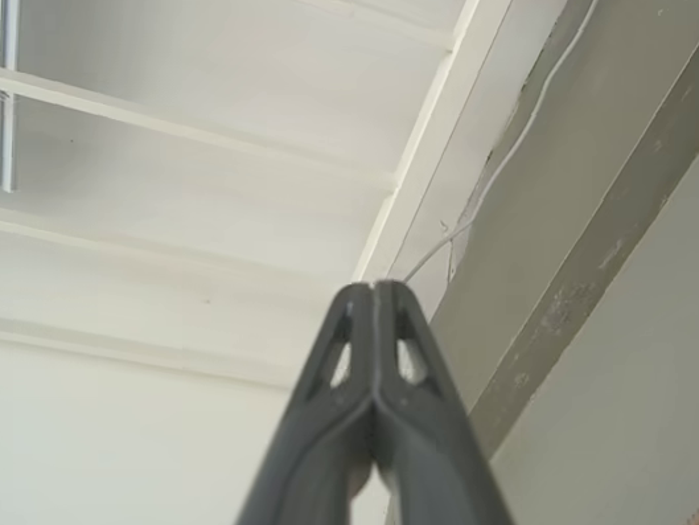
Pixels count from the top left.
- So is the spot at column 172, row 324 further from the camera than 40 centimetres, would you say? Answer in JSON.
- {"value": true}
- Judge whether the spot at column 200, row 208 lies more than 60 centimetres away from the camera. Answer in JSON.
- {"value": true}
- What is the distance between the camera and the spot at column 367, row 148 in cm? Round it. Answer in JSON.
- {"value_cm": 108}
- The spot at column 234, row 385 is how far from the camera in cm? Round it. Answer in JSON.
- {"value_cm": 106}
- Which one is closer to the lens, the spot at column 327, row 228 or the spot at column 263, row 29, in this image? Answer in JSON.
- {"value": "spot at column 263, row 29"}
